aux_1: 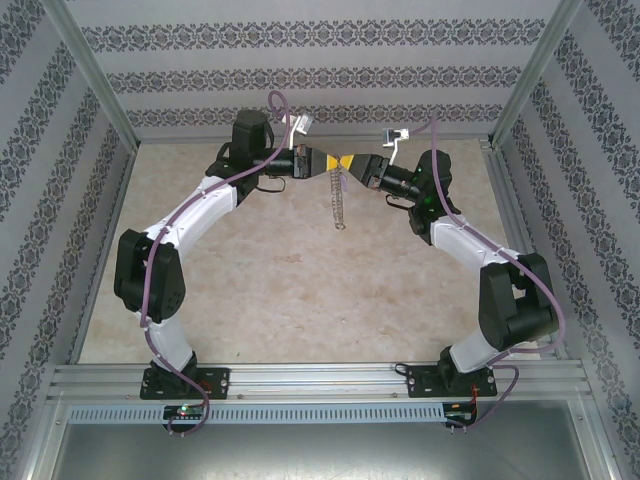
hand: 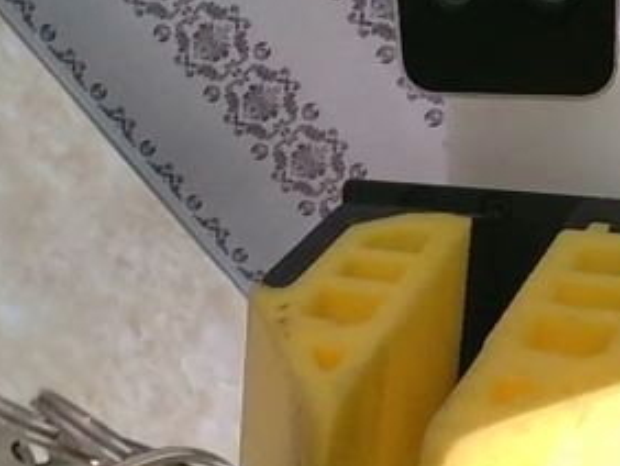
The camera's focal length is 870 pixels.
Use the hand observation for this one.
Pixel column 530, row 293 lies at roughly 12 cm from the camera.
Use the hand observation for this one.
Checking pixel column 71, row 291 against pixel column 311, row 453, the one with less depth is pixel column 311, row 453.
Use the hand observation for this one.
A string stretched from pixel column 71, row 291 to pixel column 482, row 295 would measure 41 cm.
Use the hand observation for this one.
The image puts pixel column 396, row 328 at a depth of 12 cm.
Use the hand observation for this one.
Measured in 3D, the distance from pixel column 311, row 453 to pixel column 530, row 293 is 4 cm.
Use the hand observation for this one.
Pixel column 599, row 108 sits 17 cm from the camera.
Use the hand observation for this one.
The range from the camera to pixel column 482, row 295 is 16 cm.
